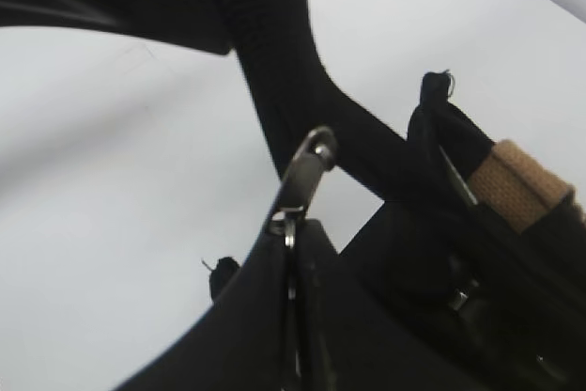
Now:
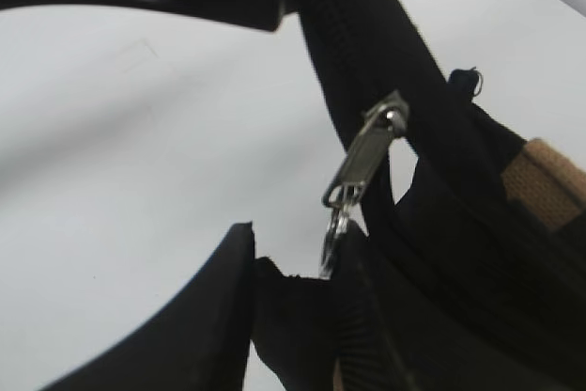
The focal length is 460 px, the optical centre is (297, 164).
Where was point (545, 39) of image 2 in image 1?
[535, 40]
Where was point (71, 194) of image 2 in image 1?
[71, 195]
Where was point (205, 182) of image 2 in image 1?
[201, 183]
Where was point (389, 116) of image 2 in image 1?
moved
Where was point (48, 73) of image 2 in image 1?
[48, 77]
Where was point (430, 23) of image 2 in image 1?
[422, 24]
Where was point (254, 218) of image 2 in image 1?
[249, 218]
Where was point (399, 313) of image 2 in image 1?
on the gripper
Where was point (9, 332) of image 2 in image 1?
[12, 330]
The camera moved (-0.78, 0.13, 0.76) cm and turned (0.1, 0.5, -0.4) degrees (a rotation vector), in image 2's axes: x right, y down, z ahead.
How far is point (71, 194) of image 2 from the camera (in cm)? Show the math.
In image 1: (71, 195)
Lens distortion: small
Corrected for the turn = (71, 195) rotated by (-0.1, -0.5, 0.4) degrees = (66, 194)
Parallax in x = 66 - 71 = -5 px, too small to triangulate
Depth ≈ 39.0 cm
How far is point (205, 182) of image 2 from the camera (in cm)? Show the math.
In image 1: (201, 183)
Lens distortion: small
Corrected for the turn = (201, 183) rotated by (-0.1, -0.5, 0.4) degrees = (197, 183)
Parallax in x = 197 - 205 = -8 px, too small to triangulate
Depth ≈ 37.8 cm
